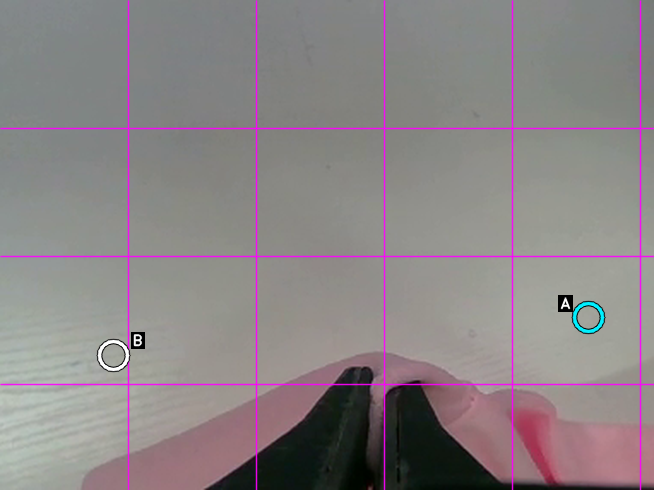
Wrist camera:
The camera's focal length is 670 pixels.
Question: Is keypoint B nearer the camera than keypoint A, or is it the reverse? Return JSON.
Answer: {"result": "keypoint B"}

